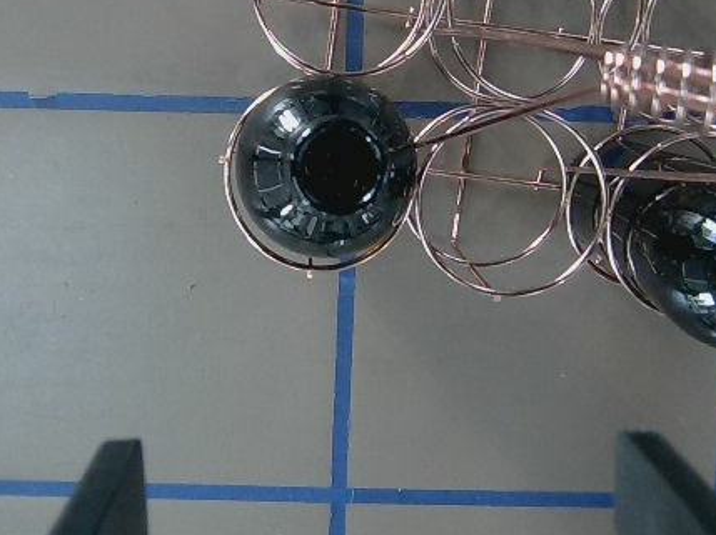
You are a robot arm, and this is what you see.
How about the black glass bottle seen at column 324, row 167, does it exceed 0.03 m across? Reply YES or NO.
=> YES
